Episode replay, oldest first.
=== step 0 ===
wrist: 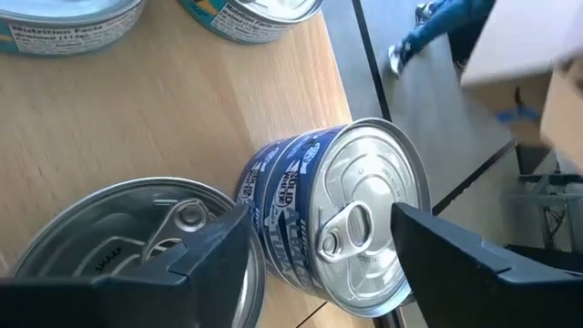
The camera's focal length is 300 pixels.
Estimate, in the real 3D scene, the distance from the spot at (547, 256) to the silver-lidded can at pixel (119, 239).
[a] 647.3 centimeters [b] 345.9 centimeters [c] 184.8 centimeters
b
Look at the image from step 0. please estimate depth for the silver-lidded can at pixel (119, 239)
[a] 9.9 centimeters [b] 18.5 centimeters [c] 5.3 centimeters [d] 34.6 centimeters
a
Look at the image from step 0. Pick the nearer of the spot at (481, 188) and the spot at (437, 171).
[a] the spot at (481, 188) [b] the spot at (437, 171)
b
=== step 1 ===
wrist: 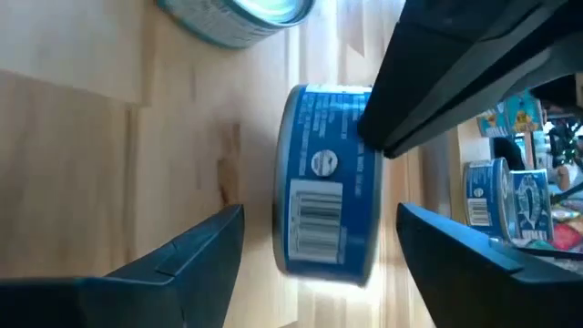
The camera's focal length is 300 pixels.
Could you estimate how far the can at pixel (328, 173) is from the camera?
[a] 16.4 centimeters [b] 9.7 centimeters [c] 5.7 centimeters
b
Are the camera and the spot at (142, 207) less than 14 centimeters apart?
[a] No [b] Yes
b
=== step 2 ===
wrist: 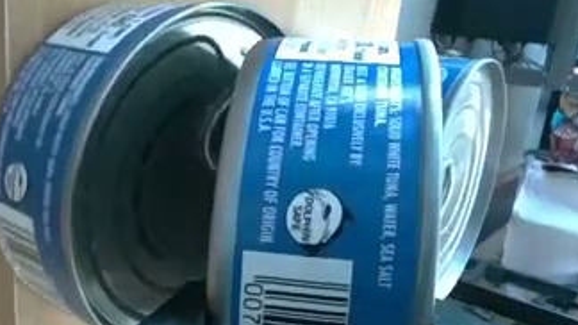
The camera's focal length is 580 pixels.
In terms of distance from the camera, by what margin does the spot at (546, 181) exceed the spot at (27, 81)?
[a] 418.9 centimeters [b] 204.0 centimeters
a
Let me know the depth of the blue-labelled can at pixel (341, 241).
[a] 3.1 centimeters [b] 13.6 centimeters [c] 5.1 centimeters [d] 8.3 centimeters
d
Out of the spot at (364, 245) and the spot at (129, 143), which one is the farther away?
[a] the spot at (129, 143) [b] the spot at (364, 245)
a
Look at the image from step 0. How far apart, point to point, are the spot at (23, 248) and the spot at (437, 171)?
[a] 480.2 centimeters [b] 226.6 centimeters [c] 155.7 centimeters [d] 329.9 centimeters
b
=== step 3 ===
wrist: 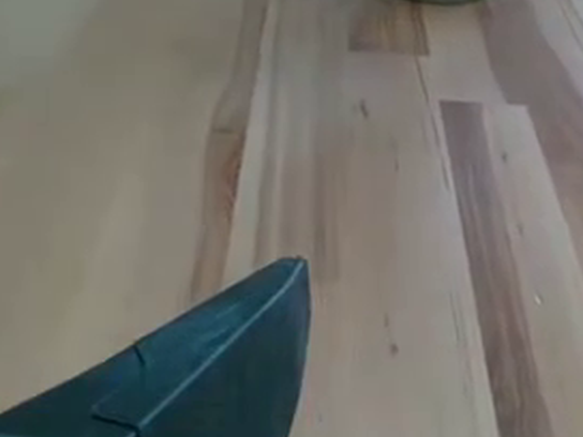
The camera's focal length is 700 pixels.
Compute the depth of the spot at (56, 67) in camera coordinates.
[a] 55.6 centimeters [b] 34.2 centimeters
b
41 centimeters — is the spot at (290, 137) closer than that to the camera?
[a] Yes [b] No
a
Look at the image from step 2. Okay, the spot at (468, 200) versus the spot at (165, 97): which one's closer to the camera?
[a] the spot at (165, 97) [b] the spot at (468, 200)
a
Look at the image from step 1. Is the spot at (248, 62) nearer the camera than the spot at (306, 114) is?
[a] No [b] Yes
a
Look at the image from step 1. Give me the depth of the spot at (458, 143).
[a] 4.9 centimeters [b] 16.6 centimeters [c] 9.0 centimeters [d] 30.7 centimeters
d
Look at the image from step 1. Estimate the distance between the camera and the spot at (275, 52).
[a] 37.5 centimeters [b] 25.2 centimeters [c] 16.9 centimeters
c
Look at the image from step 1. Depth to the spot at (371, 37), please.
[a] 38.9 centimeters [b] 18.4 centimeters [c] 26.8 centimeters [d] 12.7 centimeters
c
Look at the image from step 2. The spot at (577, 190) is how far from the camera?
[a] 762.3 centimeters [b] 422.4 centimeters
b
